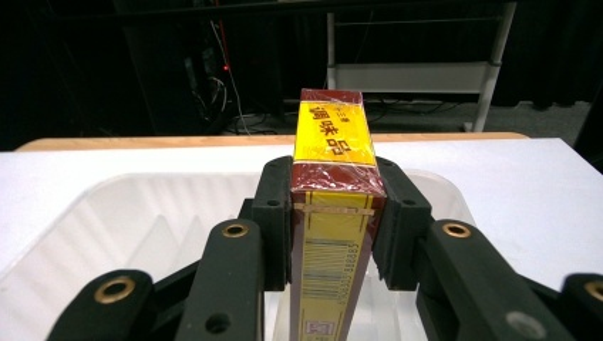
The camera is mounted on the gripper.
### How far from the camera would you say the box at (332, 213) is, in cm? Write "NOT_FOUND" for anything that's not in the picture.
8.3 cm

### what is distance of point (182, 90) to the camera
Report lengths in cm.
144.5 cm

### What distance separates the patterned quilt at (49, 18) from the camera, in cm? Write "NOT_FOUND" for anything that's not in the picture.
NOT_FOUND

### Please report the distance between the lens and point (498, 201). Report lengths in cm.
29.3 cm

